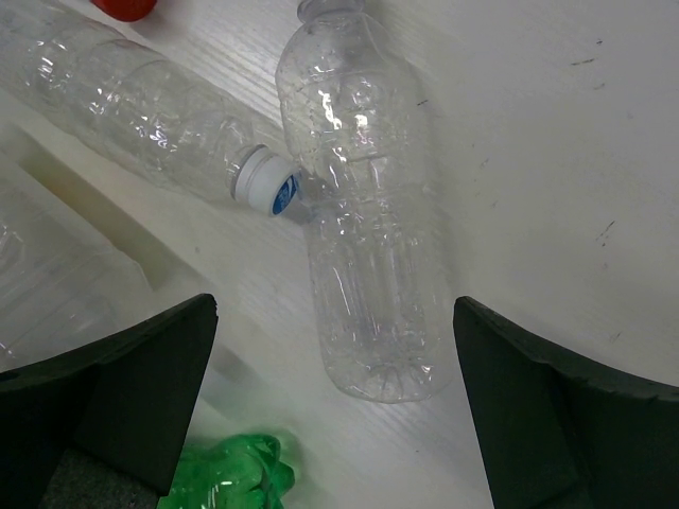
**In this photo, is the gripper on the right or the left side of the white cap near <265, 188>?**
Right.

**On screen, is the green bottle positioned down or up compared with the white cap near <265, 188>?**
Down.

**Is the green bottle to the right or left of the gripper in the image?**
Left.

